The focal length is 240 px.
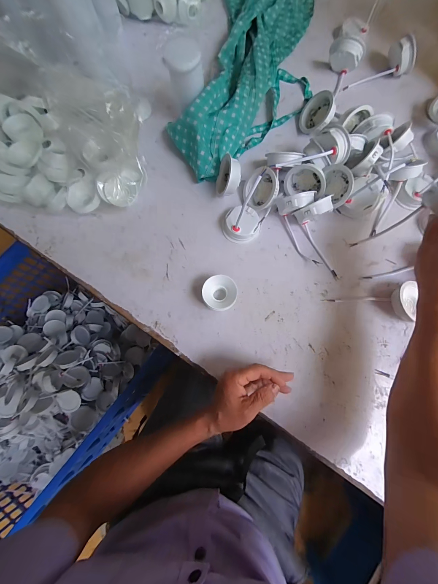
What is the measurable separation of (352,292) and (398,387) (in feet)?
0.545

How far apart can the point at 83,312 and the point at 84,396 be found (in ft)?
1.163

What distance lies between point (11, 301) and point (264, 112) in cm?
108.1

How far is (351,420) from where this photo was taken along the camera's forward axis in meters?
0.381

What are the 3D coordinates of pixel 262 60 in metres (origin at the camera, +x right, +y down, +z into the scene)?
(0.090, -0.476, 0.502)

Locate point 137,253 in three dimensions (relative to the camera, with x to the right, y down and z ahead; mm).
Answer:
(-150, -71, 451)

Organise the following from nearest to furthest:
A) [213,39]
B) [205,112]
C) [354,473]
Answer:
[354,473], [205,112], [213,39]

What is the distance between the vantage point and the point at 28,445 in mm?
849

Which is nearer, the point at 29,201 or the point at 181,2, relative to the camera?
the point at 29,201

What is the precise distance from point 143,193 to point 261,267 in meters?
0.272

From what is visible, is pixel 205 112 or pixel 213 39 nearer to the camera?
pixel 205 112

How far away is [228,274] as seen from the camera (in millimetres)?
441

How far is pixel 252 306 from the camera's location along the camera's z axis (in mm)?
424

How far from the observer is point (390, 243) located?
1.475ft

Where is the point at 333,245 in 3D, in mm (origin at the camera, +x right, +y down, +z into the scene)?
(211, -86, 449)

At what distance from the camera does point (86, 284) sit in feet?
1.414

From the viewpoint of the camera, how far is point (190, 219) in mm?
467

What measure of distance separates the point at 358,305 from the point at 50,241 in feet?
1.878

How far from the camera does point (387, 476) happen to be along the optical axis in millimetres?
284

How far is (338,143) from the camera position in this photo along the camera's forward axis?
415 millimetres

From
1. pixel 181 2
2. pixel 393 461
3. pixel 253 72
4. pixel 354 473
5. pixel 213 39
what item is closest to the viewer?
pixel 393 461

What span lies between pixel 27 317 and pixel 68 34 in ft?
3.323
